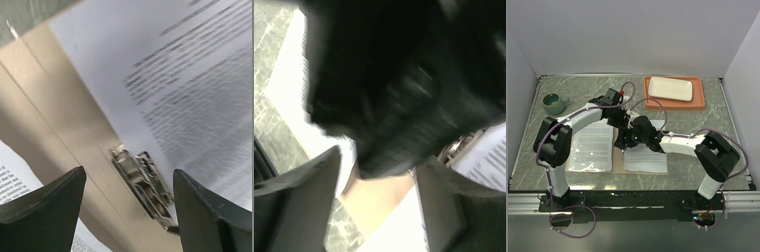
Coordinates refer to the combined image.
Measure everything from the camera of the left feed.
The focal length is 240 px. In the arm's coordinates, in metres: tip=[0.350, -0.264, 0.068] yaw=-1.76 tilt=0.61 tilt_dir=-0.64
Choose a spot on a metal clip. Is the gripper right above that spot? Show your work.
Metal clip: pixel (142, 182)
Spot straight below the gripper: (112, 146)
Error right in the image ≈ 0.027 m
Error up in the image ≈ -0.039 m
Image right, in the arm's axes = (cos(yaw), sin(yaw)) = (cos(-1.76), sin(-1.76)) = (-0.188, -0.982)
Image up, in the arm's axes = (-sin(yaw), cos(yaw)) = (0.982, -0.188)
Move = error right × image right + error up × image up = 0.027 × (-0.188, -0.982) + (-0.039) × (0.982, -0.188) = (-0.043, -0.019) m
New position = tip + move = (0.350, -0.264) + (-0.043, -0.019) = (0.307, -0.283) m
Length of the move = √((-0.043)² + (-0.019)²) = 0.047 m
Lined up (within 0.02 m)? 0.047 ≥ 0.02, so no
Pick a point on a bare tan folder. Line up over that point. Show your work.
Bare tan folder: pixel (60, 113)
Spot straight below the gripper: (112, 146)
Error right in the image ≈ -0.039 m
Error up in the image ≈ 0.029 m
Image right, in the arm's axes = (cos(yaw), sin(yaw)) = (cos(-1.76), sin(-1.76)) = (-0.188, -0.982)
Image up, in the arm's axes = (-sin(yaw), cos(yaw)) = (0.982, -0.188)
Move = error right × image right + error up × image up = -0.039 × (-0.188, -0.982) + 0.029 × (0.982, -0.188) = (0.036, 0.033) m
New position = tip + move = (0.350, -0.264) + (0.036, 0.033) = (0.386, -0.231) m
Length of the move = √(0.036² + 0.033²) = 0.049 m
Lined up to begin with (within 0.02 m)? 0.049 ≥ 0.02, so no
